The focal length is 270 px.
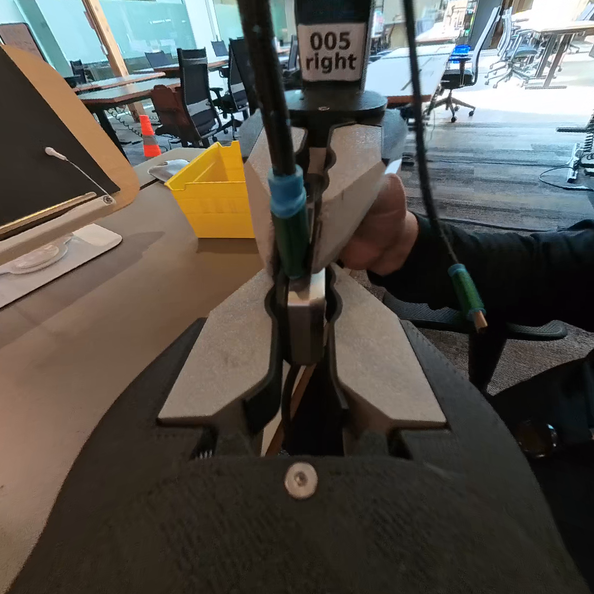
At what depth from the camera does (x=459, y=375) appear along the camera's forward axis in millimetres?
74

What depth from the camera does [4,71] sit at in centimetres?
36.7

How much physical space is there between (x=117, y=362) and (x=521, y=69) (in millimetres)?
7218

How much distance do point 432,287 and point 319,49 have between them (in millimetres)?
211

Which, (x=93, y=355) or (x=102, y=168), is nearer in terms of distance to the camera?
(x=93, y=355)

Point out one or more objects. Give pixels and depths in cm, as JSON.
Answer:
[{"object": "dark sleeve", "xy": [506, 271], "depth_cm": 27.1}, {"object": "switch", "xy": [304, 320], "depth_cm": 9.9}, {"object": "yellow bin", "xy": [214, 197], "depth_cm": 41.2}, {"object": "table", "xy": [67, 334], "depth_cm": 34.9}, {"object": "green plug", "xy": [288, 232], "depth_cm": 8.7}, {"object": "orange cone", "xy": [150, 137], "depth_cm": 177.1}]

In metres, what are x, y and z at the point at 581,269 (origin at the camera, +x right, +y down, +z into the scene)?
(0.271, -0.027, 0.252)

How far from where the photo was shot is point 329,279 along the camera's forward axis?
118mm

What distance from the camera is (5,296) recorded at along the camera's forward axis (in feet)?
1.352

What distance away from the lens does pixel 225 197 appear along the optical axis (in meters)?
0.409

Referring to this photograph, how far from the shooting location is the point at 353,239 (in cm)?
20.4

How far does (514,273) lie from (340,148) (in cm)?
25.1

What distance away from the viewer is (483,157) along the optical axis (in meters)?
2.525

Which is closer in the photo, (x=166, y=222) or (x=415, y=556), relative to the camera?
(x=415, y=556)

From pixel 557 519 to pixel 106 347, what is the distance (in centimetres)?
43.2

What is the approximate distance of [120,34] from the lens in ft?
15.529

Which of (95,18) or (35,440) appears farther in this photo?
(95,18)

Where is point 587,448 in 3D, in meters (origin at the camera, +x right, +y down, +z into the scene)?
(0.204, 0.106, 0.190)
